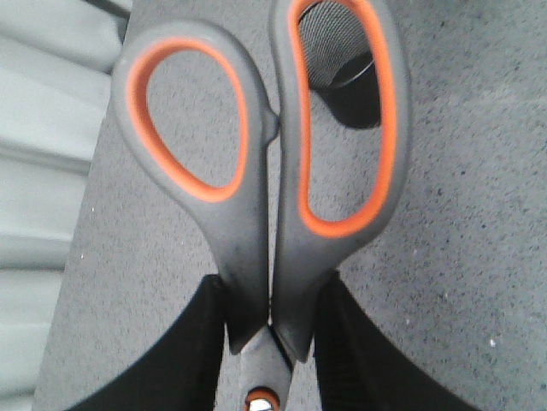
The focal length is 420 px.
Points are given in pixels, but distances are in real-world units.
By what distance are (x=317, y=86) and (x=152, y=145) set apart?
0.25 meters

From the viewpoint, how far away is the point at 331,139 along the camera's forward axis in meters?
0.42

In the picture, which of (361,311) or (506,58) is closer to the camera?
(361,311)

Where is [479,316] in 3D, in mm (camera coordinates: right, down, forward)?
(158, 98, 327)

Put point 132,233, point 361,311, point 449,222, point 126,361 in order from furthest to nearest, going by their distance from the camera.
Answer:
point 132,233
point 126,361
point 449,222
point 361,311

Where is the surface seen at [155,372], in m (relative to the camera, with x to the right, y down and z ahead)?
(-0.019, 0.030, 0.069)

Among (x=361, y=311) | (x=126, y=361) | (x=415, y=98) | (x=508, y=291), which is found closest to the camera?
(x=361, y=311)

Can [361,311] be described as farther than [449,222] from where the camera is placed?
No

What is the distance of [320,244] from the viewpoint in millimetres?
105

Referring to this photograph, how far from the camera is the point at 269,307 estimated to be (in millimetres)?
112

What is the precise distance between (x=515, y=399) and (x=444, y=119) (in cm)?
22.4

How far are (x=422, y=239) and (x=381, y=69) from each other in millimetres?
291

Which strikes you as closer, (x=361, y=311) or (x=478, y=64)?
(x=361, y=311)

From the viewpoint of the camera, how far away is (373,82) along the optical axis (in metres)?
0.33

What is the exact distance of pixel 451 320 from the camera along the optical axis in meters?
0.34

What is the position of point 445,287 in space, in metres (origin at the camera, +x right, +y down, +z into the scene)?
(0.139, 0.080, 0.343)

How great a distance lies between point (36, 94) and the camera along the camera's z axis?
523 mm

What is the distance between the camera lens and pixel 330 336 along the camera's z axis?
3.67 inches

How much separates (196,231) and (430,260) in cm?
25.5

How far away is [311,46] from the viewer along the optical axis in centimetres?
34.8

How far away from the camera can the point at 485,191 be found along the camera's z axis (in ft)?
1.13

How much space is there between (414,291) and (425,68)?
203 mm

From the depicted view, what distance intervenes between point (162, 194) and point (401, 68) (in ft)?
1.50
